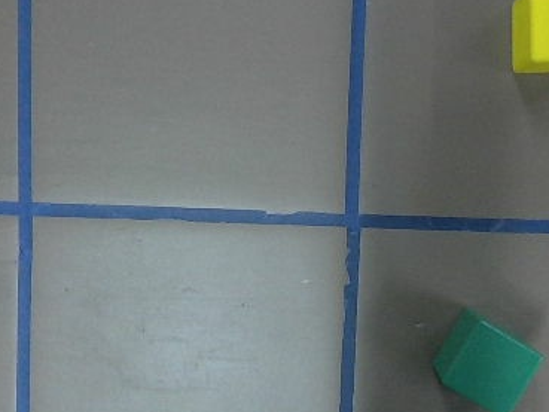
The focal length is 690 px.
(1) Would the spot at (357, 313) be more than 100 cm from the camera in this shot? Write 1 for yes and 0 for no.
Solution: 0
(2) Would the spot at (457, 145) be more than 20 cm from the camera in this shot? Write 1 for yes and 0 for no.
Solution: 1
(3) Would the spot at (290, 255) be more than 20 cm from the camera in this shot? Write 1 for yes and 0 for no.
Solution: 1
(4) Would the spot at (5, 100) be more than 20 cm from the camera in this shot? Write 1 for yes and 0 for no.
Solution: 1
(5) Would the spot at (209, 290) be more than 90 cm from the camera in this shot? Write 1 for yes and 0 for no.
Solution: 0
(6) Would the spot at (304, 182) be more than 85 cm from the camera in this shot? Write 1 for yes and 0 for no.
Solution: 0
